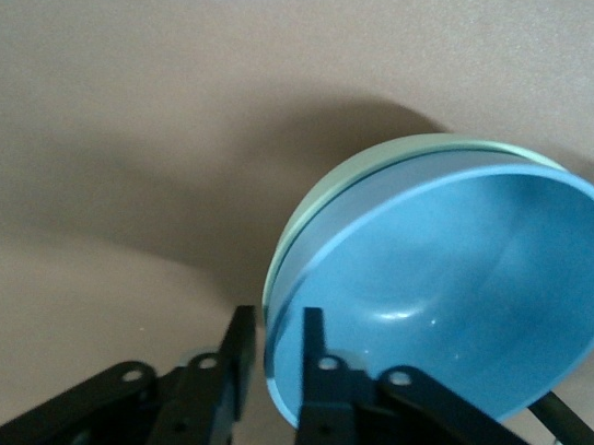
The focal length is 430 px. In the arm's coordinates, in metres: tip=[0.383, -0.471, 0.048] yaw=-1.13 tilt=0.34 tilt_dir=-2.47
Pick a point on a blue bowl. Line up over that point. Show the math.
Blue bowl: pixel (466, 292)
Spot straight below the gripper: (278, 347)
Offset right in the image ≈ 0.089 m
Offset up in the image ≈ -0.003 m
Image right, in the arm's axes = (cos(yaw), sin(yaw)) = (cos(-1.13), sin(-1.13)) = (0.427, -0.904)
Image up, in the arm's axes = (-sin(yaw), cos(yaw)) = (0.904, 0.427)
Move = offset right × image right + offset up × image up = 0.089 × (0.427, -0.904) + (-0.003) × (0.904, 0.427) = (0.035, -0.082) m
New position = tip + move = (0.383, -0.471) + (0.035, -0.082) = (0.418, -0.553) m
Length of the move = √(0.035² + (-0.082)²) = 0.089 m
Lined up to begin with (within 0.02 m)? 0.089 ≥ 0.02, so no
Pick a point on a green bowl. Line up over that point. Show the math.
Green bowl: pixel (328, 187)
Spot straight below the gripper: (278, 347)
Offset right in the image ≈ 0.019 m
Offset up in the image ≈ 0.068 m
Image right, in the arm's axes = (cos(yaw), sin(yaw)) = (cos(-1.13), sin(-1.13)) = (0.427, -0.904)
Image up, in the arm's axes = (-sin(yaw), cos(yaw)) = (0.904, 0.427)
Move = offset right × image right + offset up × image up = 0.019 × (0.427, -0.904) + 0.068 × (0.904, 0.427) = (0.070, 0.012) m
New position = tip + move = (0.383, -0.471) + (0.070, 0.012) = (0.453, -0.459) m
Length of the move = √(0.070² + 0.012²) = 0.071 m
Lined up to begin with (within 0.02 m)? 0.071 ≥ 0.02, so no
